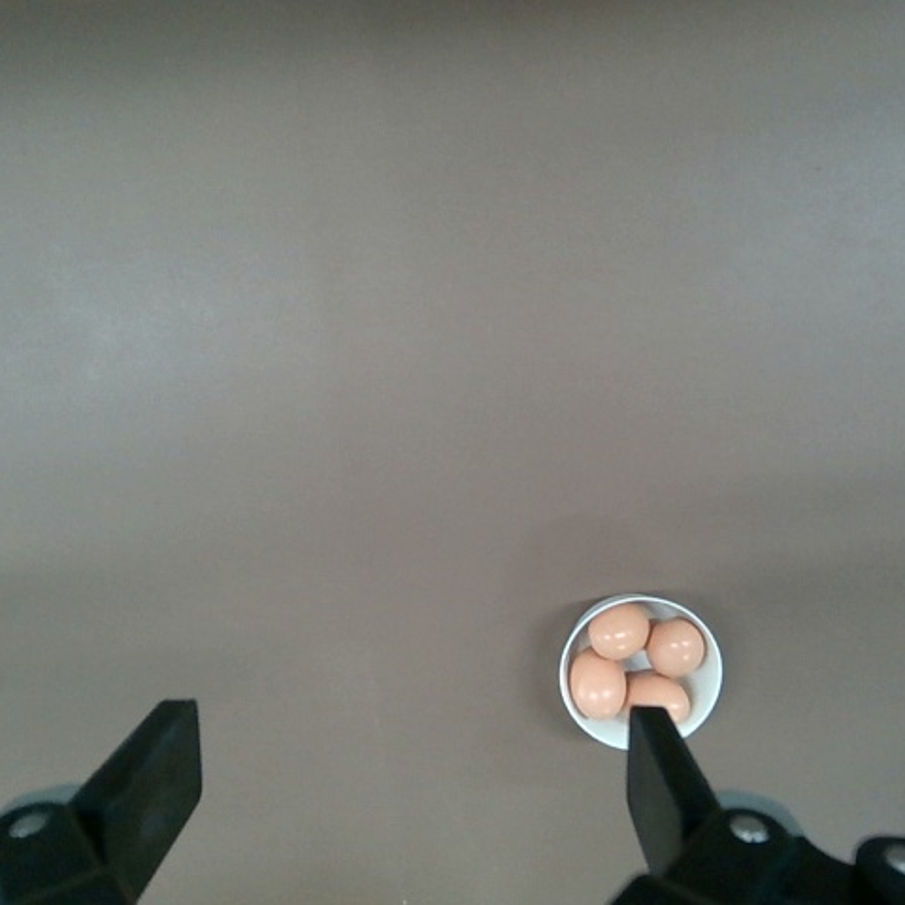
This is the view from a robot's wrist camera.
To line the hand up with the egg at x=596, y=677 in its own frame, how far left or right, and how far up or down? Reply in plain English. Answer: The alignment correction needed for the egg at x=596, y=677 in the gripper's own frame is 4.2 inches to the right and 5.7 inches down.
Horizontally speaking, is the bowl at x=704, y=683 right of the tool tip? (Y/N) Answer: Y
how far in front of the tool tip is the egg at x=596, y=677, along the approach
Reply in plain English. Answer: The approach depth from the fingertips to the egg at x=596, y=677 is about 13.9 inches.
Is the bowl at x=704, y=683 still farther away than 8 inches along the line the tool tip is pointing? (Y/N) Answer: Y
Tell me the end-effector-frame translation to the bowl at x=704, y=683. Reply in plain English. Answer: Using the gripper's own axes, the move from the fingertips to the bowl at x=704, y=683 is 7.5 inches to the right, 6.0 inches down and 14.1 inches forward.
